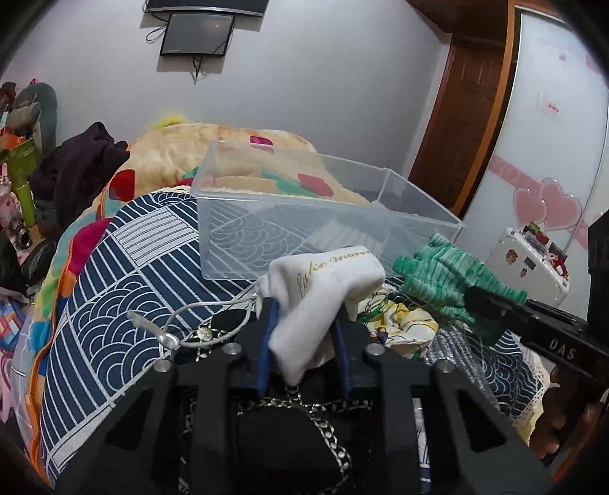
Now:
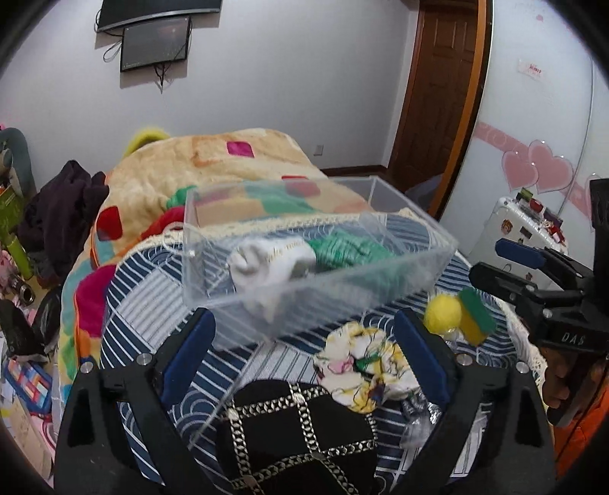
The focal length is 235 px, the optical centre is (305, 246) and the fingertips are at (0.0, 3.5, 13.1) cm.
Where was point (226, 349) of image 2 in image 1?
[214, 280]
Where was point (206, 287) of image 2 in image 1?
[210, 228]
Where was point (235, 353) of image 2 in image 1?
[223, 286]
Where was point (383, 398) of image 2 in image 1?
[386, 345]
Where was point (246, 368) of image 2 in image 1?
[231, 302]
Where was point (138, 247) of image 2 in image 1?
[149, 192]
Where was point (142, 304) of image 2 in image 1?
[140, 231]
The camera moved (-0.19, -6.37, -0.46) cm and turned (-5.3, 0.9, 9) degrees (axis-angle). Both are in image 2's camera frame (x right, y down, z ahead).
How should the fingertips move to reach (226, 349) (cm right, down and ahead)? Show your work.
Same point in image 1: (214, 280)
Lens distortion: too large to triangulate
Depth by eye ≈ 17.3 cm
Right of the camera ≈ -6.5 cm
Down from the camera ≈ 8.5 cm
From the fingertips = (right, down, depth) - fingertips = (-6.5, 8.5, 17.3) - (0.0, 3.5, 13.1) = (-6.5, 5.0, 4.2) cm
Is that point where the fingertips would close? no
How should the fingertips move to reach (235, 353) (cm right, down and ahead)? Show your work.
Same point in image 1: (223, 286)
Lens distortion: too large to triangulate
Depth by eye ≈ 17.3 cm
Right of the camera ≈ -5.8 cm
Down from the camera ≈ 8.8 cm
From the fingertips = (right, down, depth) - fingertips = (-5.8, 8.8, 17.3) - (0.0, 3.5, 13.1) = (-5.8, 5.3, 4.2) cm
Is that point where the fingertips would close? no
